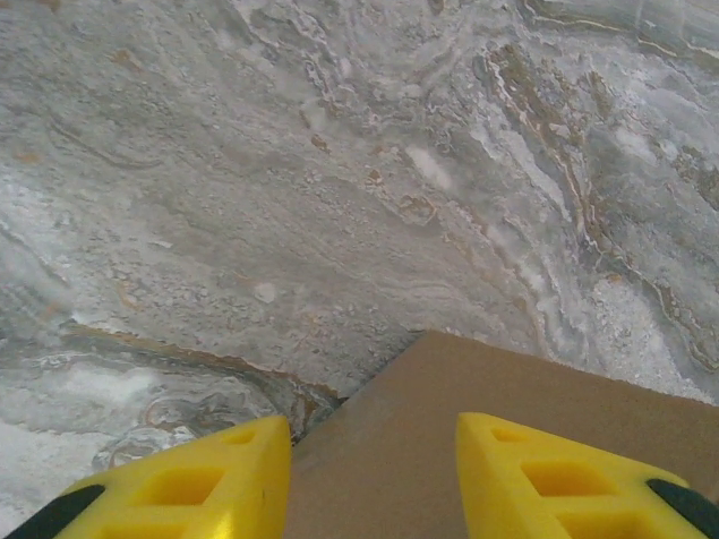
- For this image, is pixel <474, 217> less than 50 centimetres away from the camera?
- Yes
- Say how far pixel <117, 368> is from pixel <439, 19>.
- ~25.4 centimetres
- closest to cam between pixel <153, 358> and pixel <439, 19>?
- Pixel <153, 358>
- At what distance from the camera does pixel <116, 350> appear?
- ~20.3 centimetres
- Please compute the straight-line distance between pixel <659, 120> and pixel <153, 358>.
- ~35.3 centimetres
- Say the depth of pixel <659, 120>.
- ~30.6 centimetres
- What distance separates pixel <474, 217> from pixel <324, 48>?
- ~12.6 centimetres
- checking depth order, pixel <117, 368> or pixel <324, 48> nearer the camera?
- Pixel <117, 368>
